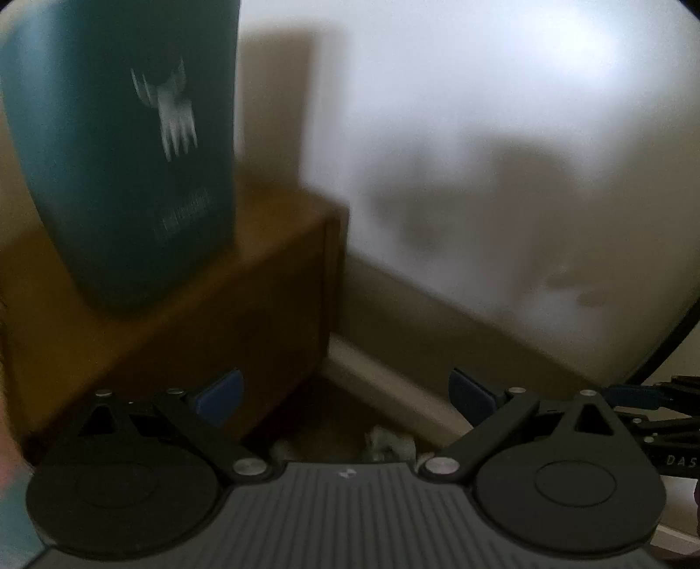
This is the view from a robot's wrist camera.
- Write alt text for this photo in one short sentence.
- A teal container with a white animal logo stands on brown furniture beside a pale wall, with a black gripper in front.
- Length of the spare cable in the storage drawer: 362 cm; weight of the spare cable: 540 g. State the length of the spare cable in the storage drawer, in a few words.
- 362 cm
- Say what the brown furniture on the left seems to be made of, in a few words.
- Wood
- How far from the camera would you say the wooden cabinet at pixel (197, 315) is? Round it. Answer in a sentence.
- I'd estimate 31 cm.
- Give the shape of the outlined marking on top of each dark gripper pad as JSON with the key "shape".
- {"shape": "oval"}
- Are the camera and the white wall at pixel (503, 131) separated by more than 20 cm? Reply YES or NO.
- YES.
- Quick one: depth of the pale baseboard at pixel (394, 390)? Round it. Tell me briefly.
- Estimated at 68 cm.
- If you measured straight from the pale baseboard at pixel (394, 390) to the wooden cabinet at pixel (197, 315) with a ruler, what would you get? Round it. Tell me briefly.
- Around 49 cm, point to point.
